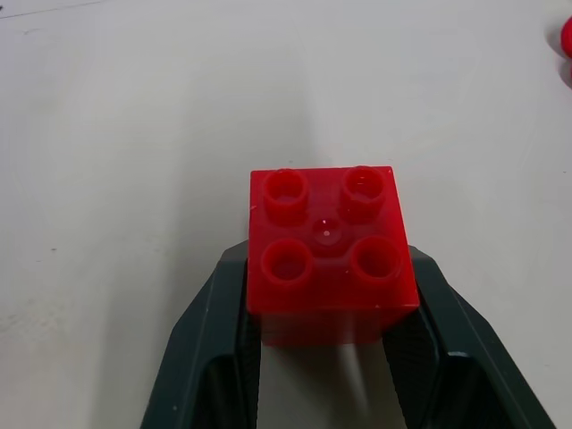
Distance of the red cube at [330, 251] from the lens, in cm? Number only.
6.9
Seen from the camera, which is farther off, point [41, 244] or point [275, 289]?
point [41, 244]
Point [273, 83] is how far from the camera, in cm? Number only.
13.8
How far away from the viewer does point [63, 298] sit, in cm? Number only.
10.1
